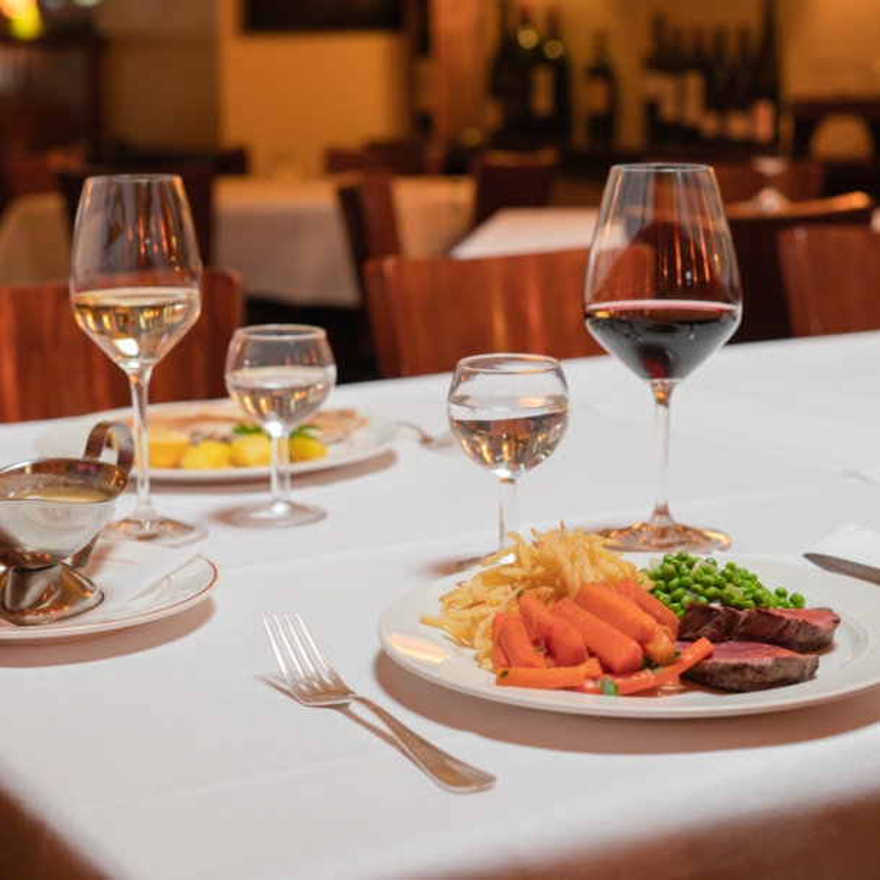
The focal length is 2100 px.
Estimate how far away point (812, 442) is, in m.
1.630
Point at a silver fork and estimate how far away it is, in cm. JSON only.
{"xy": [335, 693], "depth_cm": 105.8}
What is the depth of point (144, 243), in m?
1.429
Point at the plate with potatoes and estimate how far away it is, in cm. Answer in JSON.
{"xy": [230, 442], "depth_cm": 158.3}
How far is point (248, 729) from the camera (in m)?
1.031
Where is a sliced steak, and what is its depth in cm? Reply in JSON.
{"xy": [752, 667], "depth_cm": 101.7}
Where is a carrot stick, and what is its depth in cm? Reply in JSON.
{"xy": [652, 674], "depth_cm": 102.3}
